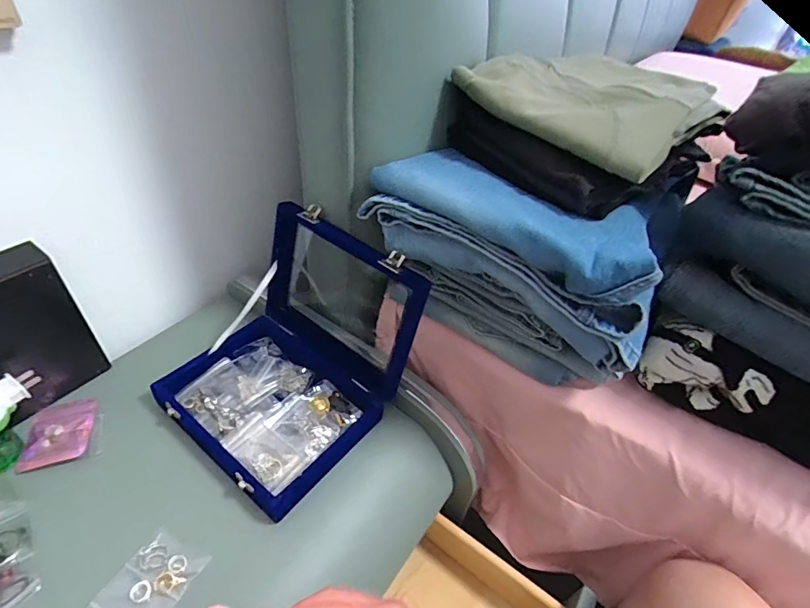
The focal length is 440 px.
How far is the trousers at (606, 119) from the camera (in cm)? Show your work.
Endpoints: (451, 72), (701, 135)
True span ≈ 26.2 cm
Span in the image = sqrt((701 - 451)^2 + (135 - 72)^2) = 258 px
Distance = focal length * true span / span in the image = 440 * 26.2 / 258 = 44.7 cm
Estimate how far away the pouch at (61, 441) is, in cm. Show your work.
Endpoints: (16, 471), (97, 402)
True span ≈ 11.0 cm
Span in the image = sqrt((97 - 16)^2 + (471 - 402)^2) = 106 px
Distance = focal length * true span / span in the image = 440 * 11.0 / 106 = 45.7 cm
